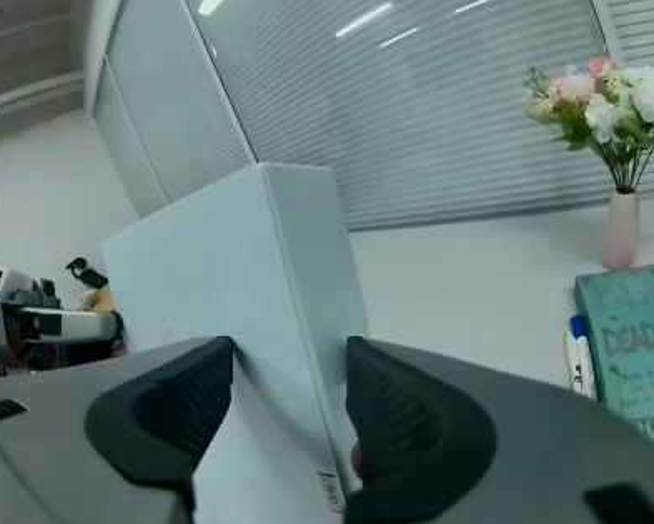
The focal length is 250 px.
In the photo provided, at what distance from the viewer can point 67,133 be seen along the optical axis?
172.2 cm

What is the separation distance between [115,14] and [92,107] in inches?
57.46

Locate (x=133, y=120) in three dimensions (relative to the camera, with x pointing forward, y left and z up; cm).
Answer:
(134.3, 143.4, 102.3)

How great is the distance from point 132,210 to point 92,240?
0.592 m

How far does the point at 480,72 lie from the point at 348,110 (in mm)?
373

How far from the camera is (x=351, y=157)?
0.758 m

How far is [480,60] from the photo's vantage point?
440 mm

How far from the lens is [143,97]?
1125 mm

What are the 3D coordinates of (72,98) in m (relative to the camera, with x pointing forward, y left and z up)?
(1.661, 3.021, 1.842)

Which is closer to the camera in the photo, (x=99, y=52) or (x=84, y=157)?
(x=99, y=52)

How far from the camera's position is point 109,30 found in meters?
0.887

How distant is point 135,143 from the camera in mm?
1507

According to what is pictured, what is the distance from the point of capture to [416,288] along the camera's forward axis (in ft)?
1.755

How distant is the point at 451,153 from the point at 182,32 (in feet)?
4.037

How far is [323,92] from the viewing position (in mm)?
666

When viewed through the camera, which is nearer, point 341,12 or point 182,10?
point 341,12

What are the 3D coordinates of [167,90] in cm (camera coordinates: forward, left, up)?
(98.4, 85.2, 91.2)

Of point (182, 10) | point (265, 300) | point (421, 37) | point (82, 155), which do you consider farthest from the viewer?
point (82, 155)

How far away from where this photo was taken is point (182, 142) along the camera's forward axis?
3.818ft

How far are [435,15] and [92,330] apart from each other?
83.2 cm

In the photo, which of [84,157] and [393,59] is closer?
[393,59]

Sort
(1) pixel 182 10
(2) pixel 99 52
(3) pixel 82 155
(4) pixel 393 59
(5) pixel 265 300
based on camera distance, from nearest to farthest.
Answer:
(5) pixel 265 300
(4) pixel 393 59
(1) pixel 182 10
(2) pixel 99 52
(3) pixel 82 155

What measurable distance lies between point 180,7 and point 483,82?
4.081 feet
